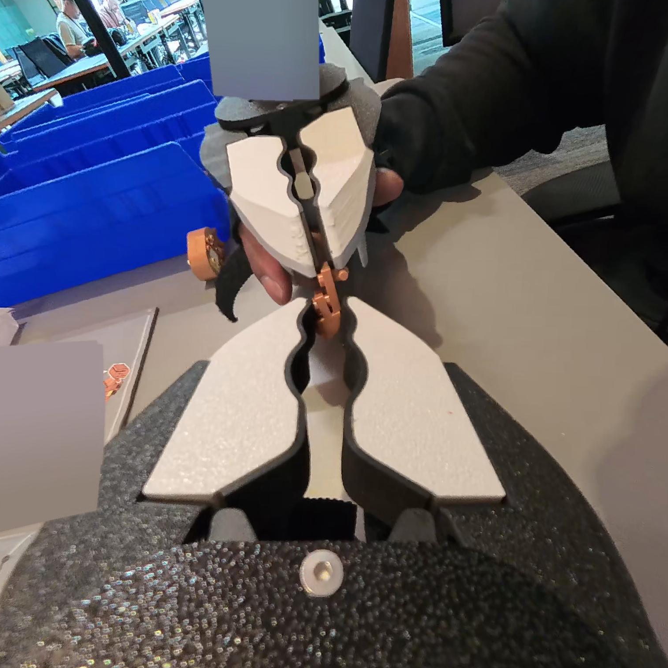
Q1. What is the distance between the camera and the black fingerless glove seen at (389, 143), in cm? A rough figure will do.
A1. about 28 cm

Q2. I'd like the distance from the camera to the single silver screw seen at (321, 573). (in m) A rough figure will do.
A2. about 0.05 m

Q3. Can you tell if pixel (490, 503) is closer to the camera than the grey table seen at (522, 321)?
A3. yes

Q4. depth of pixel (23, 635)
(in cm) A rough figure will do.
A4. about 5 cm

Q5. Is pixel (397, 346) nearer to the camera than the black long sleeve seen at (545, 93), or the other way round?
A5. pixel (397, 346)

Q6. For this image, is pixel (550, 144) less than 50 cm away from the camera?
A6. yes

